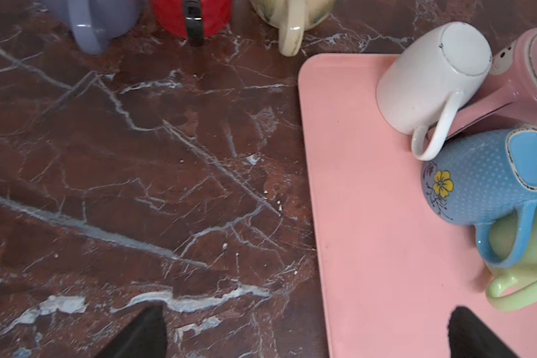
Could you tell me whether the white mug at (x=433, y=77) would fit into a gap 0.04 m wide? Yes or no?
no

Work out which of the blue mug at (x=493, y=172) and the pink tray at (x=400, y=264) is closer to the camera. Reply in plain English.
For the blue mug at (x=493, y=172) versus the pink tray at (x=400, y=264), closer to the camera is the blue mug.

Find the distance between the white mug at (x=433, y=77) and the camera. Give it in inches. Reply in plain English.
The distance between the lens and the white mug at (x=433, y=77) is 11.7 in.

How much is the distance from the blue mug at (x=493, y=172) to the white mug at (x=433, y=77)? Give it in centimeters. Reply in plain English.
Taking depth into account, the blue mug at (x=493, y=172) and the white mug at (x=433, y=77) are 9.0 cm apart.

